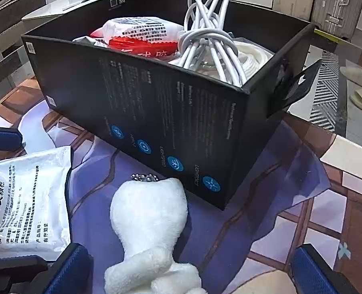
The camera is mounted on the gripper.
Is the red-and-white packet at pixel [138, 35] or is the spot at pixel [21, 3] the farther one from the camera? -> The spot at pixel [21, 3]
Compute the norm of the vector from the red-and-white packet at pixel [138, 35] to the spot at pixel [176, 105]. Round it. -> 8 cm
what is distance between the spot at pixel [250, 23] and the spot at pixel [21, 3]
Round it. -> 189 cm
